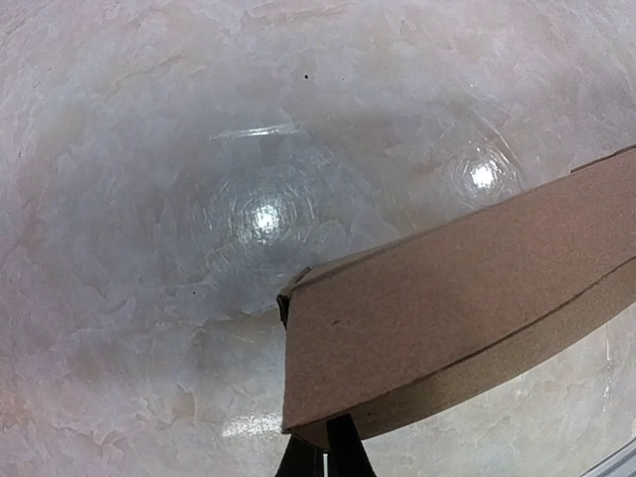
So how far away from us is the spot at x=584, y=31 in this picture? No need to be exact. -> approximately 22 centimetres
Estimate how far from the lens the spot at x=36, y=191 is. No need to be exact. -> approximately 19 centimetres
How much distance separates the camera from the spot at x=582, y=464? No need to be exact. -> approximately 18 centimetres
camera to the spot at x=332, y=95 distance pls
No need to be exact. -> approximately 20 centimetres
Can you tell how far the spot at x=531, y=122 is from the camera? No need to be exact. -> approximately 20 centimetres
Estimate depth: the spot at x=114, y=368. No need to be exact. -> approximately 18 centimetres
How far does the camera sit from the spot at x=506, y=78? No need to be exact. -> approximately 21 centimetres
